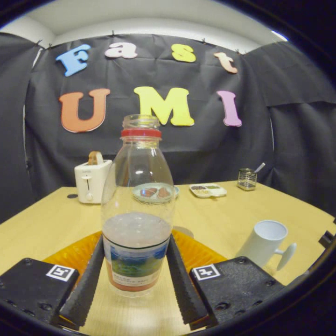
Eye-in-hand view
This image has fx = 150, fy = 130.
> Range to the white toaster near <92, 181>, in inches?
It's 19.6 in away.
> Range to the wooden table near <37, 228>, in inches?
It's 11.2 in away.
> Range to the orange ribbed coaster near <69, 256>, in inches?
It's 3.0 in away.
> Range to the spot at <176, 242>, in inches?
It's 4.7 in away.
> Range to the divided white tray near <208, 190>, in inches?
It's 26.5 in away.
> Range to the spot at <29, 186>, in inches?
It's 24.4 in away.
